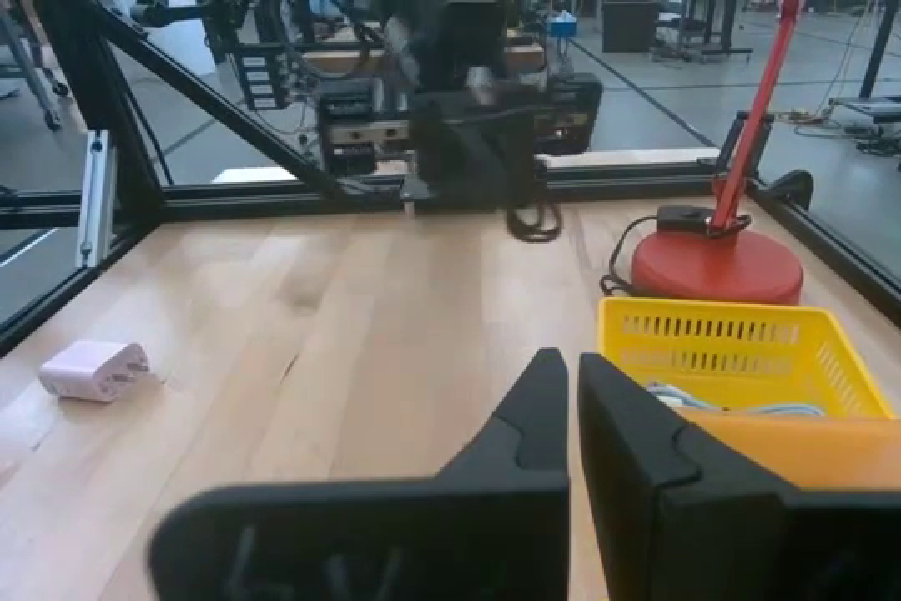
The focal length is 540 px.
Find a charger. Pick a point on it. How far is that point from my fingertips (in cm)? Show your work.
Where the fingertips would meet: at (585, 392), depth: about 10.9 cm
Charger: at (94, 369), depth: about 36.2 cm
Forward = object depth - fingertip depth = 36.2 - 10.9 = 25.3 cm
Right of the fingertips: about -30.6 cm
Down from the fingertips: about 2.9 cm
Total distance = sqrt(forward^2 + right^2 + down^2) = sqrt(25.3^2 + (-30.6)^2 + 2.9^2) = 39.8 cm
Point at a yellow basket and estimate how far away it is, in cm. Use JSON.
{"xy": [751, 356], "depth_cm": 37.7}
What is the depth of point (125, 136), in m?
0.581
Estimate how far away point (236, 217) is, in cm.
63.7
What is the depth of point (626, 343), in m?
0.377
